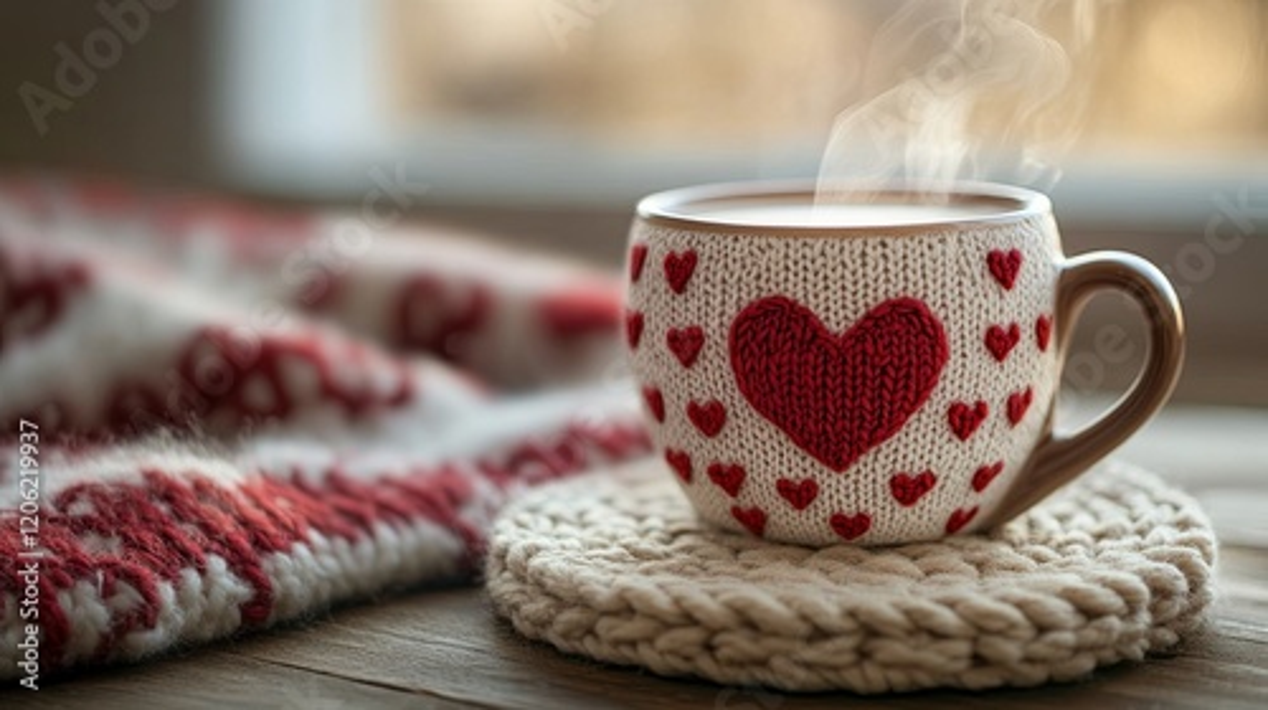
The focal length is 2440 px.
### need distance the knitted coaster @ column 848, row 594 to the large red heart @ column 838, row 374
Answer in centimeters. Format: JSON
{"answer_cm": 4.8}

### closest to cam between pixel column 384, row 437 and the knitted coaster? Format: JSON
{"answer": "knitted coaster"}

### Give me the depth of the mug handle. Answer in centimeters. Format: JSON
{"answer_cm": 54.0}

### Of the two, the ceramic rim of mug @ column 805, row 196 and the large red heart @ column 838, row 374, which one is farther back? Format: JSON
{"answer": "ceramic rim of mug"}

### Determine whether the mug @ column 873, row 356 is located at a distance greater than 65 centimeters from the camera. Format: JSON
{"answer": false}

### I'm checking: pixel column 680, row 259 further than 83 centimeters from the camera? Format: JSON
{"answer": false}

